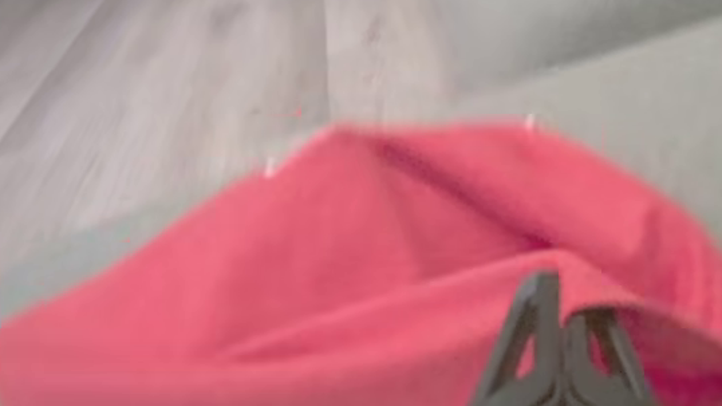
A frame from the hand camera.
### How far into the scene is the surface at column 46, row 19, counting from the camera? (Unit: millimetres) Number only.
2415

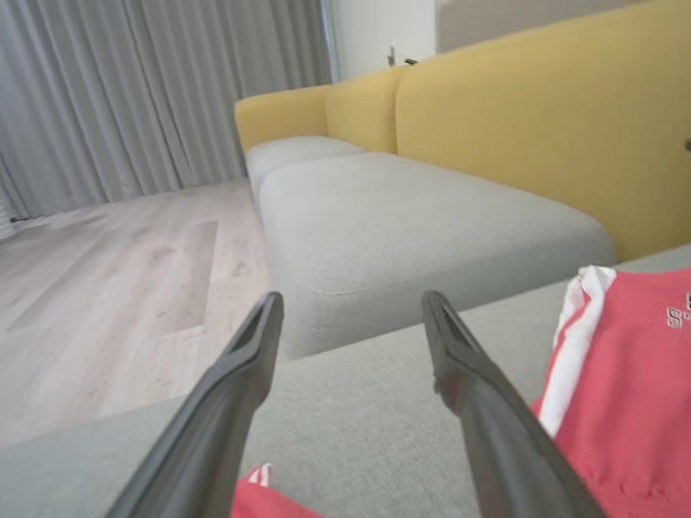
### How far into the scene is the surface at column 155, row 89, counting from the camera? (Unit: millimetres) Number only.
2950

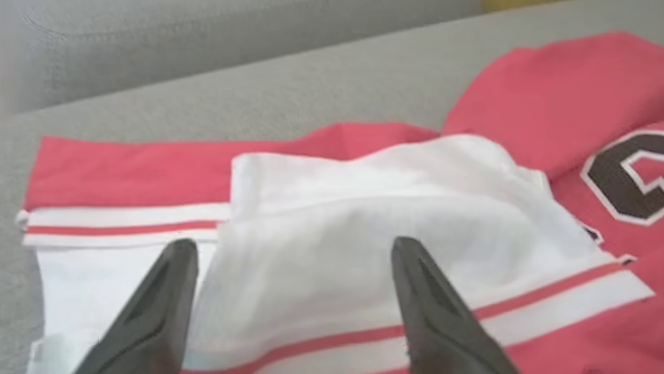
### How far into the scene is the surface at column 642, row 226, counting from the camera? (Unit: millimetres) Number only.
211

